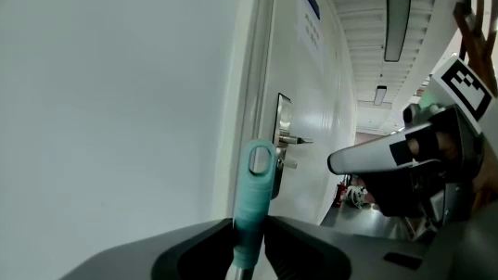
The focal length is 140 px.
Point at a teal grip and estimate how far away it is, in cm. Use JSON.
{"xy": [254, 186], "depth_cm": 9.3}
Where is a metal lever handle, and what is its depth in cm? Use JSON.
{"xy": [285, 139], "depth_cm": 39.0}
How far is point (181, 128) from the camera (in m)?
0.201
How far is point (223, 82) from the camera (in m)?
0.246
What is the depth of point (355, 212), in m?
1.961
